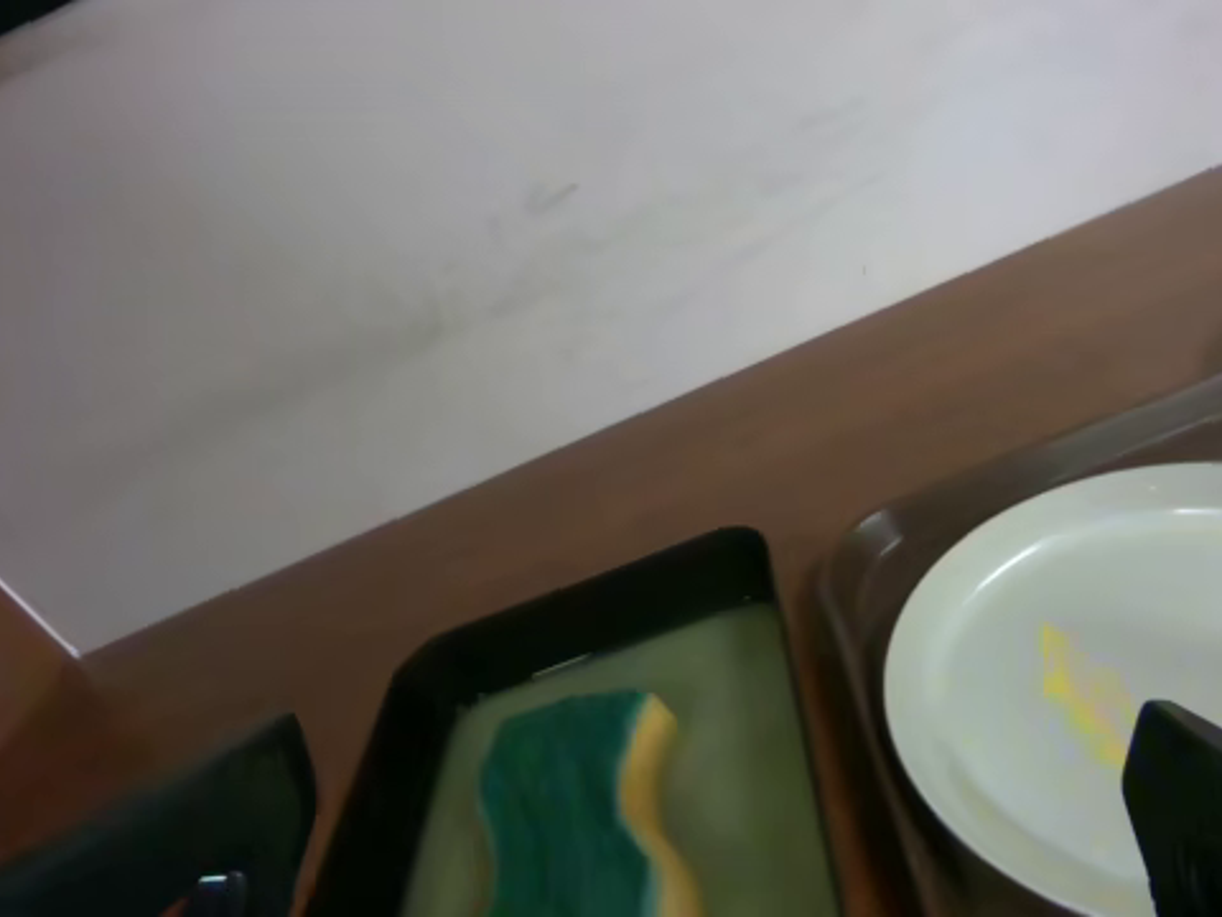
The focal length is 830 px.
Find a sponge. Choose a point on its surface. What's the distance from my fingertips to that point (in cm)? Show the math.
Where the fingertips would meet: at (717, 753), depth ≈ 9.5 cm
Sponge: at (589, 864), depth ≈ 26.1 cm
Ahead = object depth - fingertip depth = 26.1 - 9.5 = 16.6 cm
Right of the fingertips ≈ -4.2 cm
Down from the fingertips ≈ 9.5 cm
Total distance = sqrt(ahead^2 + right^2 + down^2) = sqrt(16.6^2 + (-4.2)^2 + 9.5^2) = 19.6 cm
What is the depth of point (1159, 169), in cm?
60.8
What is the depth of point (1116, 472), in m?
0.371
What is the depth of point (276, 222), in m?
0.550
